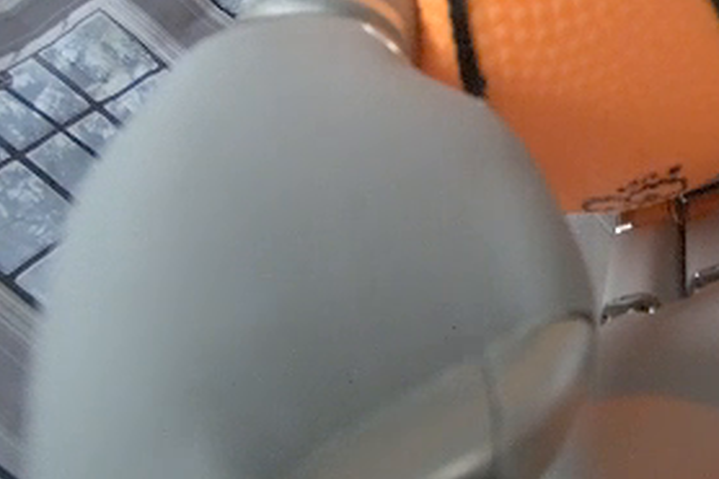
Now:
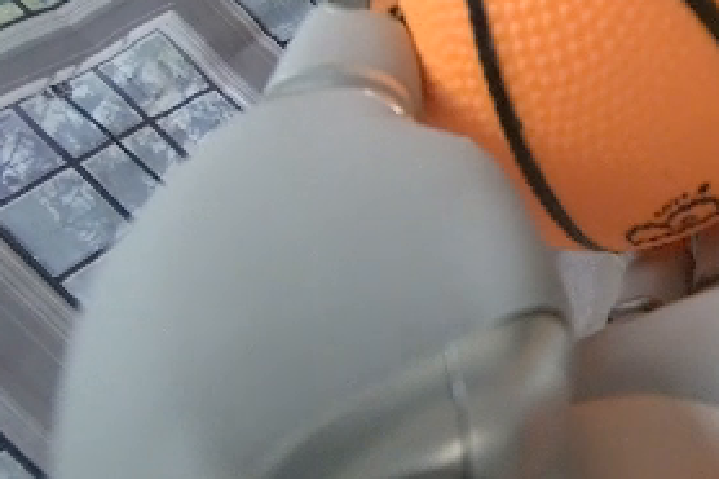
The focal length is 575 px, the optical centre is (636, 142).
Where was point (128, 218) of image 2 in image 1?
[78, 208]
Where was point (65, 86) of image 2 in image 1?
[5, 75]
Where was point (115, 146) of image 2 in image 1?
[61, 135]
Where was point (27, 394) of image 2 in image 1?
out of view
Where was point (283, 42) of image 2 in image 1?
[235, 15]
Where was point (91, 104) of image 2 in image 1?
[33, 93]
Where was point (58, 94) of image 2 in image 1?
out of view
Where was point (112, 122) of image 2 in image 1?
[57, 110]
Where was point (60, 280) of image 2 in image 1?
[13, 278]
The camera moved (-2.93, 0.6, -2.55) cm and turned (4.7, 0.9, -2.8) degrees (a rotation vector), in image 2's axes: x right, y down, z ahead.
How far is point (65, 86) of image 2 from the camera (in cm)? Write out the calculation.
Same point in image 1: (5, 75)
Lens distortion: small
Corrected for the turn = (5, 75) rotated by (-4.7, -0.9, 2.8) degrees = (-7, 91)
Disparity in x = -7 - 65 = -72 px
Pixels from centre = -7 - 636 = -643 px
Depth = (focal length * move right - pixels from centre * move ahead) / disparity = (575 * (-2.93) - (-643) * (-2.55)) / (-72) = (-1684.75 - 1639.65) / (-72) = -3324.4 / (-72) = 46.2 cm
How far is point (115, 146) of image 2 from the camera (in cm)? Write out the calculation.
Same point in image 1: (61, 135)
Lens distortion: small
Corrected for the turn = (61, 135) rotated by (-4.7, -0.9, 2.8) degrees = (42, 154)
Disparity in x = 42 - 115 = -73 px
Pixels from centre = 42 - 636 = -594 px
Depth = (focal length * move right - pixels from centre * move ahead) / disparity = (575 * (-2.93) - (-594) * (-2.55)) / (-73) = (-1684.75 - 1514.7) / (-73) = -3199.45 / (-73) = 43.8 cm
